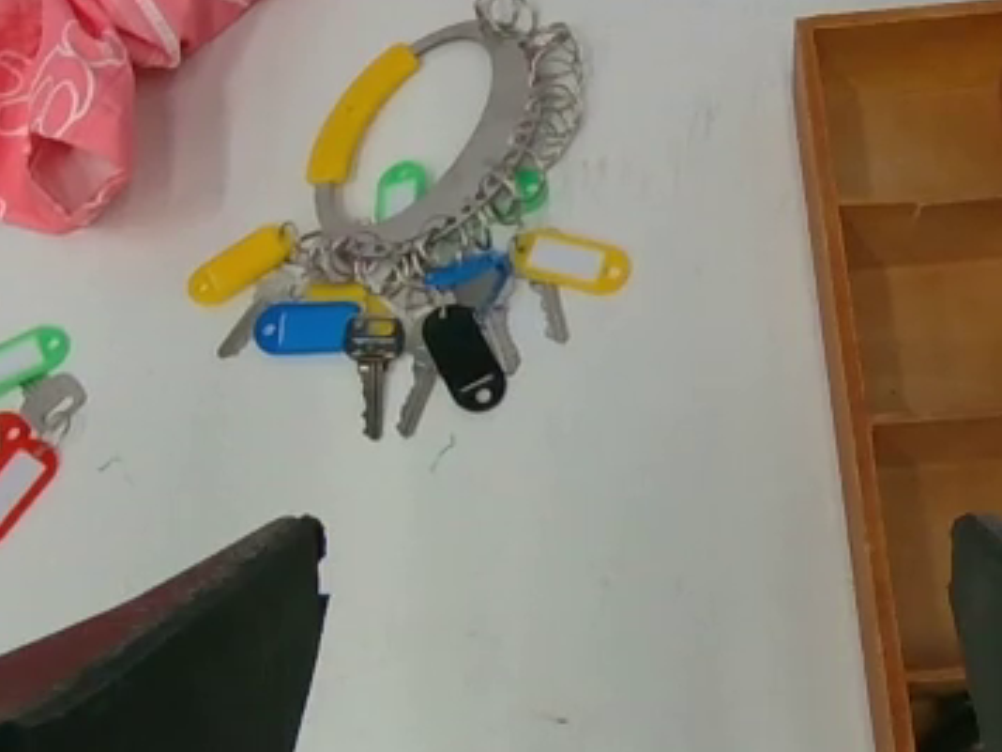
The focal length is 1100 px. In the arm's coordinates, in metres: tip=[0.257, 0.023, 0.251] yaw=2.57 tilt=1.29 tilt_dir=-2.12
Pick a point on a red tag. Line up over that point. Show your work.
Red tag: at (21, 471)
Where the gripper would land: (708, 742)
Offset right in the picture ≈ -0.269 m
Offset up in the picture ≈ 0.105 m
Picture right, in the arm's axes = (cos(yaw), sin(yaw)) = (cos(2.57), sin(2.57)) = (-0.841, 0.541)
Picture up, in the arm's axes = (-sin(yaw), cos(yaw)) = (-0.541, -0.841)
Move = offset right × picture right + offset up × picture up = -0.269 × (-0.841, 0.541) + 0.105 × (-0.541, -0.841) = (0.169, -0.234) m
Goal = tip + move = (0.257, 0.023) + (0.169, -0.234) = (0.426, -0.211) m
Length of the move = √(0.169² + (-0.234)²) = 0.289 m
Lined up to begin with (within 0.02 m)? 0.289 ≥ 0.02, so no
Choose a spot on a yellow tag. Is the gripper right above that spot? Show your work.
Yellow tag: at (547, 254)
Where the gripper would land: (708, 742)
Offset right in the picture ≈ -0.060 m
Offset up in the picture ≈ 0.192 m
Picture right, in the arm's axes = (cos(yaw), sin(yaw)) = (cos(2.57), sin(2.57)) = (-0.841, 0.541)
Picture up, in the arm's axes = (-sin(yaw), cos(yaw)) = (-0.541, -0.841)
Move = offset right × picture right + offset up × picture up = -0.060 × (-0.841, 0.541) + 0.192 × (-0.541, -0.841) = (-0.053, -0.194) m
Goal = tip + move = (0.257, 0.023) + (-0.053, -0.194) = (0.204, -0.171) m
Length of the move = √((-0.053)² + (-0.194)²) = 0.201 m
Lined up (within 0.02 m)? 0.201 ≥ 0.02, so no
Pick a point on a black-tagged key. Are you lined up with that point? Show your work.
Black-tagged key: at (471, 373)
Where the gripper would land: (708, 742)
Offset right in the picture ≈ -0.089 m
Offset up in the picture ≈ 0.140 m
Picture right, in the arm's axes = (cos(yaw), sin(yaw)) = (cos(2.57), sin(2.57)) = (-0.841, 0.541)
Picture up, in the arm's axes = (-sin(yaw), cos(yaw)) = (-0.541, -0.841)
Move = offset right × picture right + offset up × picture up = -0.089 × (-0.841, 0.541) + 0.140 × (-0.541, -0.841) = (-0.001, -0.166) m
Goal = tip + move = (0.257, 0.023) + (-0.001, -0.166) = (0.256, -0.143) m
Length of the move = √((-0.001)² + (-0.166)²) = 0.166 m
Lined up (within 0.02 m)? 0.166 ≥ 0.02, so no
